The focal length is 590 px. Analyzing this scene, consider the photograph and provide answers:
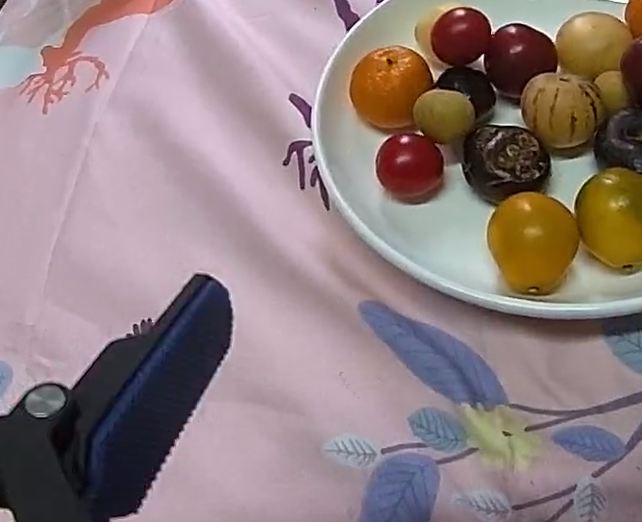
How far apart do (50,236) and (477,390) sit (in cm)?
26.1

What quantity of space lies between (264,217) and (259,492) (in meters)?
0.14

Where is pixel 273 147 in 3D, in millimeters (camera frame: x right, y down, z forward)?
(-28, -63, 333)

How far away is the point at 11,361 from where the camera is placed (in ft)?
0.99

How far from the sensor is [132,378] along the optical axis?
9.2cm

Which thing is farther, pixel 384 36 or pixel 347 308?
pixel 384 36

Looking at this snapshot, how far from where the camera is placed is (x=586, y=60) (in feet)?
0.91

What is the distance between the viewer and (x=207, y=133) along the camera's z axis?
355 millimetres

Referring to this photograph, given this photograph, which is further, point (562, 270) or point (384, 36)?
point (384, 36)

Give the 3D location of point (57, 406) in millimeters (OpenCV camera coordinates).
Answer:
(-42, 24, 84)

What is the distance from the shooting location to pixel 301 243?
0.959 ft

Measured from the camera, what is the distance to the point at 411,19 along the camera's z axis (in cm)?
33.2

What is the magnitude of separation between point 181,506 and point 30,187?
238mm

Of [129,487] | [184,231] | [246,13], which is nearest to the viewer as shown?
[129,487]

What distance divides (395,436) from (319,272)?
0.09 metres

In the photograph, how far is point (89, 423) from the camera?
0.272ft

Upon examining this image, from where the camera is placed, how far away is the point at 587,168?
10.52 inches

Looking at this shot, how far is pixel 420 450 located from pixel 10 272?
261 mm

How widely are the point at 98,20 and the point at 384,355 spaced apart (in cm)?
40.4

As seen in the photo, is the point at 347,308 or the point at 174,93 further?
the point at 174,93

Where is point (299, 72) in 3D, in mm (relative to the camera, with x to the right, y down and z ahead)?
(-16, -119, 365)

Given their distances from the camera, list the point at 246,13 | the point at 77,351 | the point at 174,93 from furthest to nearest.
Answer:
the point at 246,13, the point at 174,93, the point at 77,351

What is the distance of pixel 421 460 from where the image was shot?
0.23 m
